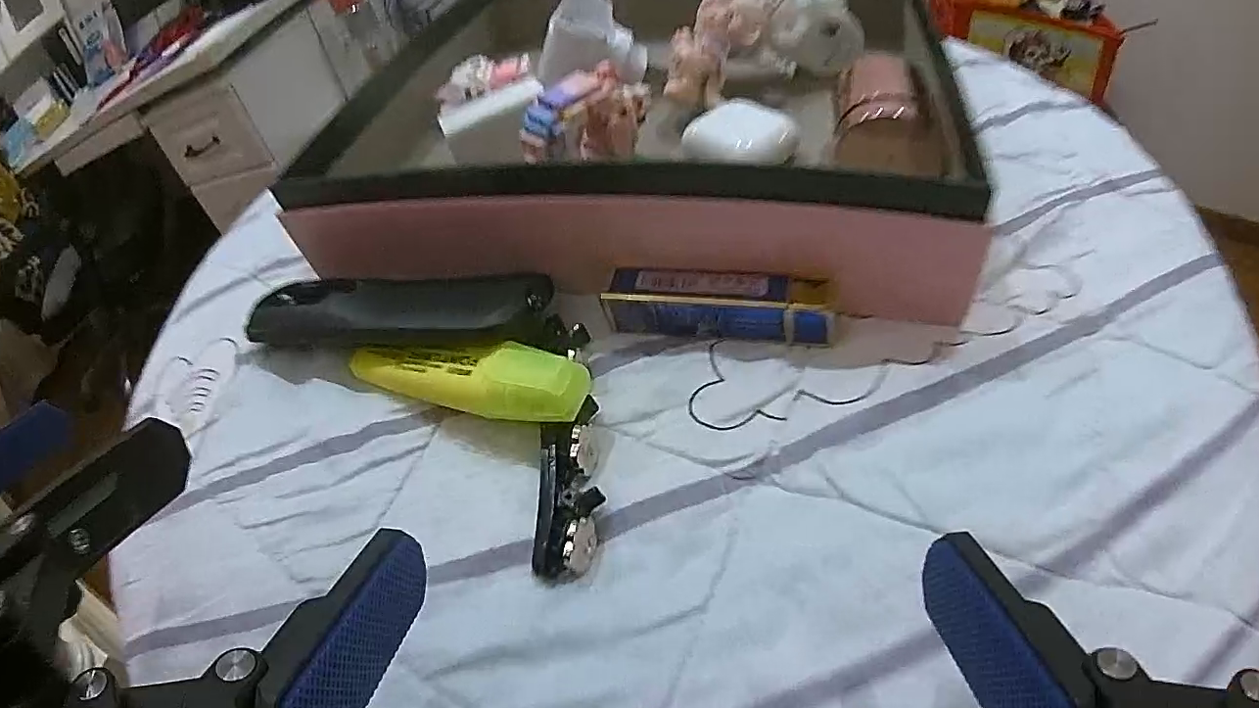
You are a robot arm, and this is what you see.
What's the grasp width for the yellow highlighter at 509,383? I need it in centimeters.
2.1

